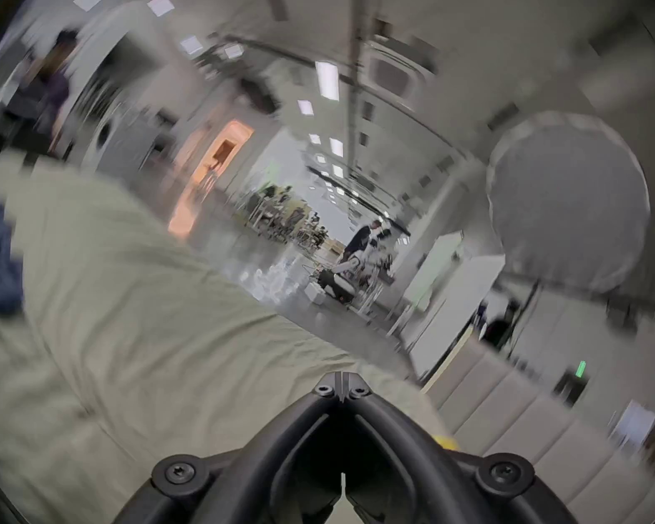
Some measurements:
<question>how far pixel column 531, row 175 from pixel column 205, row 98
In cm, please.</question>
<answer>699.3 cm.</answer>
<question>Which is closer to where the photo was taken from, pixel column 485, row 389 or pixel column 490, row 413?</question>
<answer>Pixel column 490, row 413.</answer>
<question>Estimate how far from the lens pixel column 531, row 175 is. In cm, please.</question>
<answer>74.4 cm.</answer>
